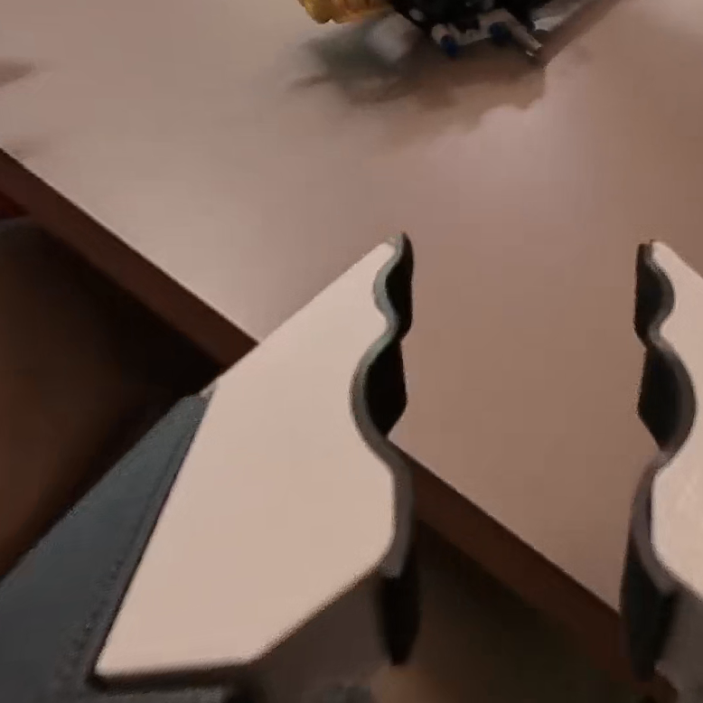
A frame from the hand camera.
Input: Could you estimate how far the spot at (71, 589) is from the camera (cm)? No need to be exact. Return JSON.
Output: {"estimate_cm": 8}
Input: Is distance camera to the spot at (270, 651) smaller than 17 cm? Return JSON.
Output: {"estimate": true}
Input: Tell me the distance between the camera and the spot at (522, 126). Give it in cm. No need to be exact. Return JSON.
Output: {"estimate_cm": 28}
